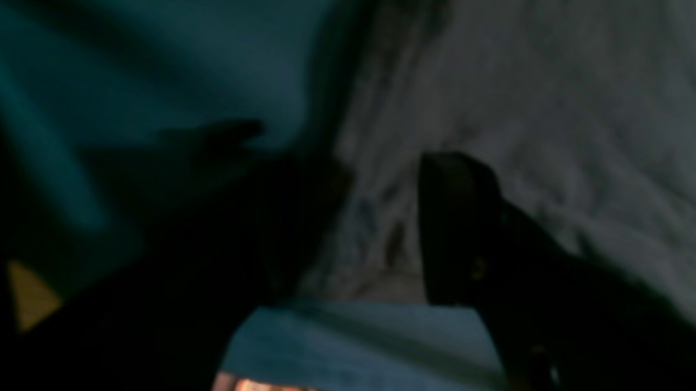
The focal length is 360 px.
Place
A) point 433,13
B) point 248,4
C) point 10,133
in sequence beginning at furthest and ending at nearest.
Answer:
point 433,13, point 248,4, point 10,133

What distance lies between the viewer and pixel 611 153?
180 millimetres

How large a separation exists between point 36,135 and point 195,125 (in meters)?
0.034

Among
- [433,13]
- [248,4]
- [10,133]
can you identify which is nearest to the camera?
[10,133]

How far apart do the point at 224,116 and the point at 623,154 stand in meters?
0.201

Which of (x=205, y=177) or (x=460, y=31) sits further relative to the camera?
(x=460, y=31)

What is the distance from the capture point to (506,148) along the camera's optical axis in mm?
150

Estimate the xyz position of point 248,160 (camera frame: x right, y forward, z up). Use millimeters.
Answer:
(-29, 106, 10)

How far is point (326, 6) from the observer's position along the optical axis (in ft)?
0.390

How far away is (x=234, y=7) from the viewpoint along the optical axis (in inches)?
4.24

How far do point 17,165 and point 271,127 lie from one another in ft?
0.197

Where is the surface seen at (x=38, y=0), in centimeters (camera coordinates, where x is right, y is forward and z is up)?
(-7.4, 9.0, 4.7)

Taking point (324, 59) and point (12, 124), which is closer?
point (12, 124)

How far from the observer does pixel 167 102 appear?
100 millimetres

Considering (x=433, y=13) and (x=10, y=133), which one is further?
(x=433, y=13)

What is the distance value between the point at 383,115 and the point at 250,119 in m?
0.046

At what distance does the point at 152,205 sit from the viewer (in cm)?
9.6

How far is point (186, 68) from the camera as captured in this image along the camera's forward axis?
0.336ft

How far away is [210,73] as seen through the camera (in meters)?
0.105

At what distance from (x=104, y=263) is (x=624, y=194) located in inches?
9.00

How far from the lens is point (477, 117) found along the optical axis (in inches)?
5.65

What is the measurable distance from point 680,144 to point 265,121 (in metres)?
0.252

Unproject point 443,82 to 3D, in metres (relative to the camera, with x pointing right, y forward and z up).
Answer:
(0.037, 0.137, 0.043)
